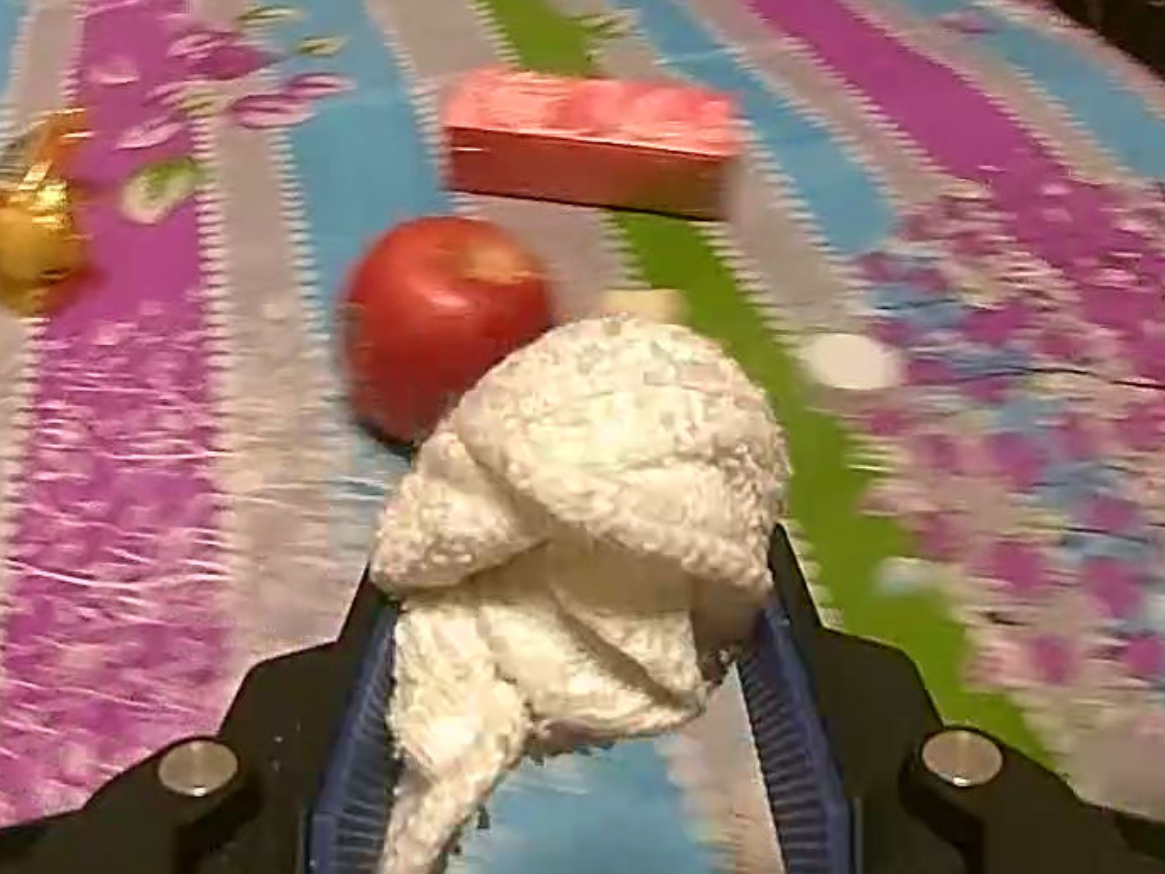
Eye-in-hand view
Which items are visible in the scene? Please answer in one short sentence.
A white cloth, a round red object, a pink block, a shiny gold item and a small white item are visible on a patterned cover.
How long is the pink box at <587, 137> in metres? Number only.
0.138
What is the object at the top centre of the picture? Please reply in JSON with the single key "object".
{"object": "pink rectangular block or box"}
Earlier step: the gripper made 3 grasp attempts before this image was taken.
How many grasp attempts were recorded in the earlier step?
3 grasp attempts
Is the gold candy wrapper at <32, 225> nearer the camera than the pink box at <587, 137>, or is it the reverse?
gold candy wrapper
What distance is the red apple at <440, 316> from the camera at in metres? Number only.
0.341
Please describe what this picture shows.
A two-fingered gripper is positioned around a crumpled white cloth on a colourful striped and floral surface, with several other objects lying nearby.
